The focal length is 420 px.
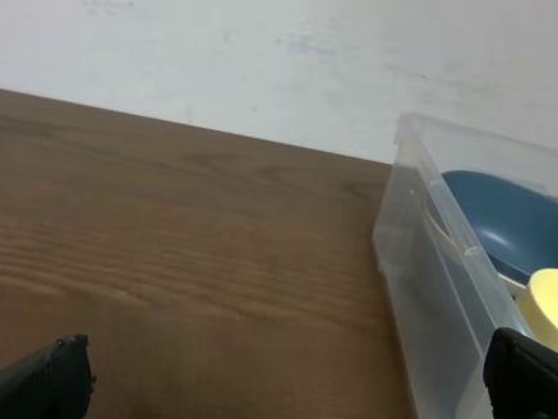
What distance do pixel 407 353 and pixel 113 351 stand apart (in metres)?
0.213

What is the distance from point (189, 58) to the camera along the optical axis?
0.532 m

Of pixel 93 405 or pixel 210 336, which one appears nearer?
pixel 93 405

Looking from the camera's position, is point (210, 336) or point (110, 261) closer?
point (210, 336)

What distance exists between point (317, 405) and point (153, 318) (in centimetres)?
13.0

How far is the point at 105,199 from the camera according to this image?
40.3 cm

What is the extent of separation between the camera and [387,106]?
0.581 meters

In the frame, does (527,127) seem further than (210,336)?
Yes

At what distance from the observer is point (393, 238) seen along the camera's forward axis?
388 millimetres

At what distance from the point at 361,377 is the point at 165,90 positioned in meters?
0.433

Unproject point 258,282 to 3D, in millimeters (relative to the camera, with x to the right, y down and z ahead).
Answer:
(-18, 63, 359)

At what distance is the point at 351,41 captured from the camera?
1.740 feet

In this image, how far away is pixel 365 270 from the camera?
1.336ft

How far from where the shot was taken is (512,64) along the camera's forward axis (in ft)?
1.822

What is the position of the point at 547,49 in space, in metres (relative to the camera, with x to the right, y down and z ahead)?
(0.358, -0.214, 0.546)

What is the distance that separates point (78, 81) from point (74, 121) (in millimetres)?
65

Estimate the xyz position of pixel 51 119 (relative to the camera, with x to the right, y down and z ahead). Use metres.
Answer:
(-0.280, -0.111, 0.507)

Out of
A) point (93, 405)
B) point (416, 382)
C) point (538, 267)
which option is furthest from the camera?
point (538, 267)

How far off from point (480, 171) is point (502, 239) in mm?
72

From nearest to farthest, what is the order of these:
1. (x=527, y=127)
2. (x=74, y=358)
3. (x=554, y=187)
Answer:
(x=74, y=358)
(x=554, y=187)
(x=527, y=127)

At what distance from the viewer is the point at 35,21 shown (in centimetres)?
49.8

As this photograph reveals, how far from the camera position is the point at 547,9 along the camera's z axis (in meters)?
0.518

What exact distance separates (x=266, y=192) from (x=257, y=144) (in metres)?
0.122
